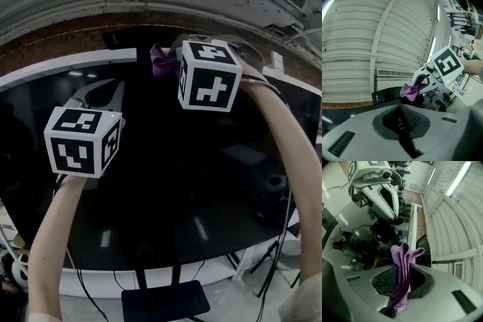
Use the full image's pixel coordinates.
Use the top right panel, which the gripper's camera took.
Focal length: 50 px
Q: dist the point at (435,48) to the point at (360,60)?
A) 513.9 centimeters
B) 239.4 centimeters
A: B) 239.4 centimeters
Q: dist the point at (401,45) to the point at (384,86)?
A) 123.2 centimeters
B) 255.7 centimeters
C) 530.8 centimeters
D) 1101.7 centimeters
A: A) 123.2 centimeters
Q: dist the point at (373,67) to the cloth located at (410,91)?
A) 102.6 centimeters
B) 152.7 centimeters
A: A) 102.6 centimeters
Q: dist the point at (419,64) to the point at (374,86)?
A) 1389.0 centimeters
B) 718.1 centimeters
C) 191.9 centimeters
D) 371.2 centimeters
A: C) 191.9 centimeters
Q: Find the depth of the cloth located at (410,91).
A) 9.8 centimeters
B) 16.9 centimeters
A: B) 16.9 centimeters
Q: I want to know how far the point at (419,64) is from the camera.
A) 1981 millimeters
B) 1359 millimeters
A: A) 1981 millimeters
